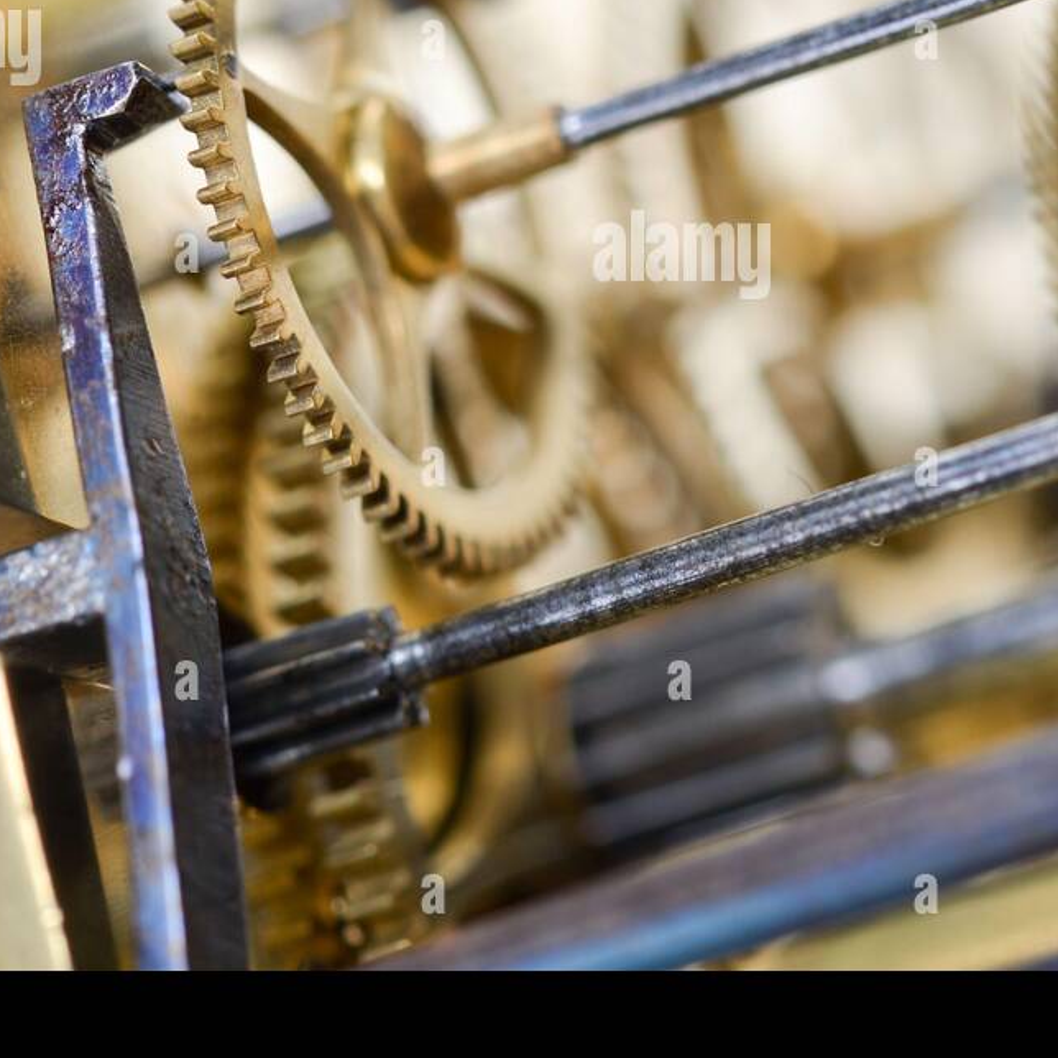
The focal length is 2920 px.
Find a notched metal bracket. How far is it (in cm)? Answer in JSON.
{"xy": [64, 570], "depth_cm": 9.1}
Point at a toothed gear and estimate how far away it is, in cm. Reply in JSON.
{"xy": [262, 268], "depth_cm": 9.7}
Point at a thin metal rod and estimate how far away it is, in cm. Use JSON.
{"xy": [902, 838], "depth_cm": 10.5}
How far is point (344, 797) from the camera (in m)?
0.112
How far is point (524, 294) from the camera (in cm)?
12.9
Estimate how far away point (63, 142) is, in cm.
9.5
